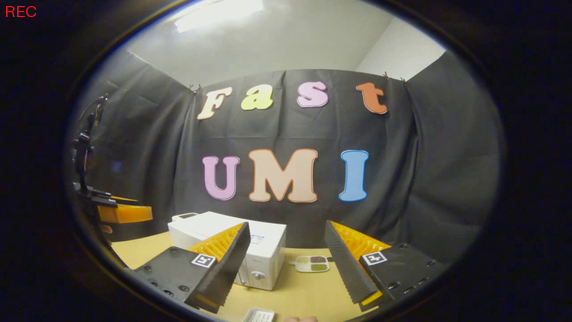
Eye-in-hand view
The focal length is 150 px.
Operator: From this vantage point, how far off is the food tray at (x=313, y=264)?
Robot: 0.507 metres.
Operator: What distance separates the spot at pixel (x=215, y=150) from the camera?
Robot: 0.831 metres.
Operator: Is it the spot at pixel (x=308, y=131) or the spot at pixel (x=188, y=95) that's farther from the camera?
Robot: The spot at pixel (x=188, y=95).
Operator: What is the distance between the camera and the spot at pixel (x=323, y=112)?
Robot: 0.746 metres.
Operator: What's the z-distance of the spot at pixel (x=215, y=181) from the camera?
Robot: 0.805 metres.
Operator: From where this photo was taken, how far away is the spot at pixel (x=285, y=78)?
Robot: 0.836 metres.
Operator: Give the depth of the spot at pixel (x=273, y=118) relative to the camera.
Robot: 0.797 metres.
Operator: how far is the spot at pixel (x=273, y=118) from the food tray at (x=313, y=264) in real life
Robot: 0.914 metres.
